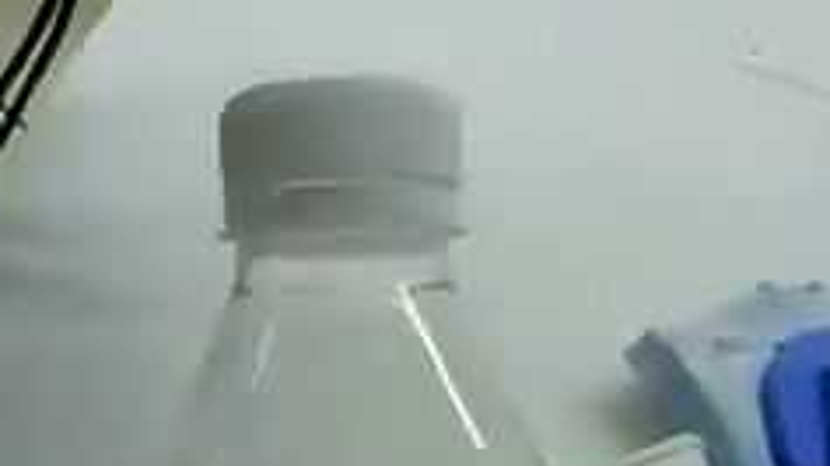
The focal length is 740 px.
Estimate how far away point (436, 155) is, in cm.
8.1
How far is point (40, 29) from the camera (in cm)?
20.4
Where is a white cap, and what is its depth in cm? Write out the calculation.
Location: (323, 155)
Opposite edges: (340, 78), (342, 228)
Apparent size = sqrt((342 - 340)^2 + (228 - 78)^2) = 150 px
Physical size ≈ 1.7 cm
Distance = focal length * physical size / apparent size = 740 * 1.7 / 150 = 8.4 cm
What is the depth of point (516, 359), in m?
0.264
